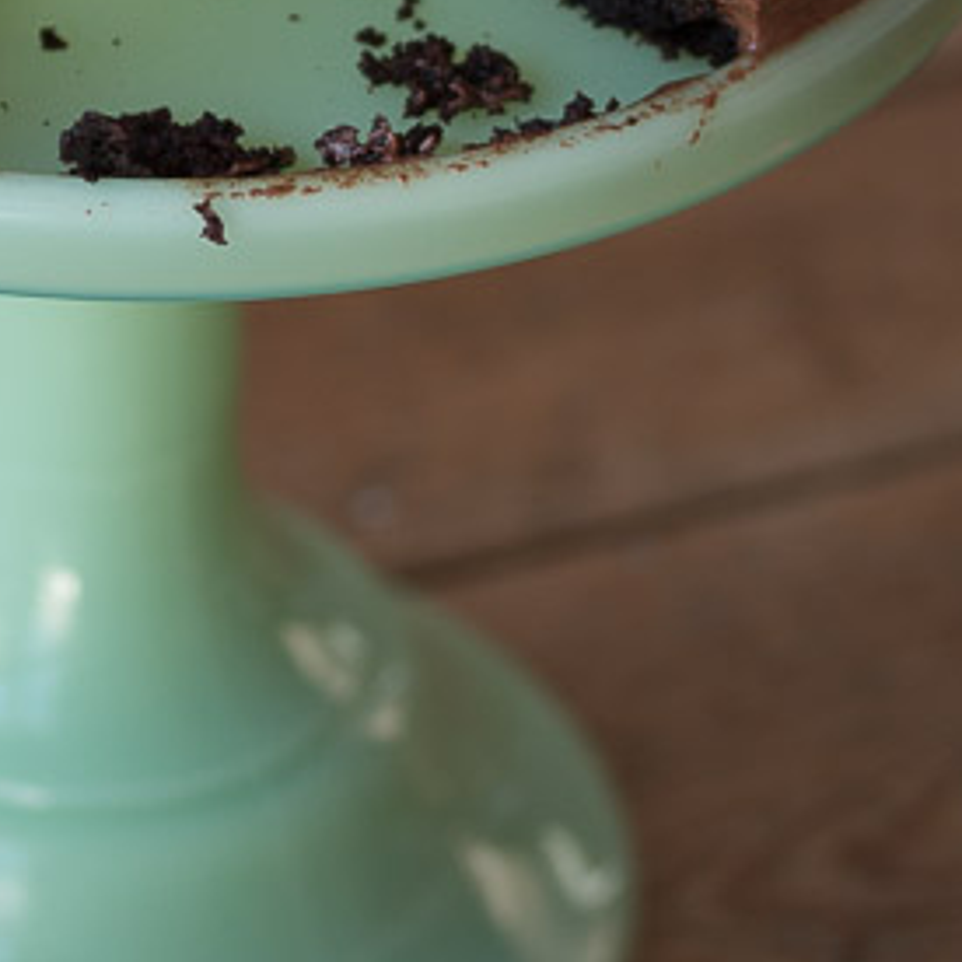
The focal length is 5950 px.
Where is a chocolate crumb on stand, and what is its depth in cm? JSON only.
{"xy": [162, 145], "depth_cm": 53.3}
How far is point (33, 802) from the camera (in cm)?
62.8
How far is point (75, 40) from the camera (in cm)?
55.6
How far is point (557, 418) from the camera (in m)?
0.716
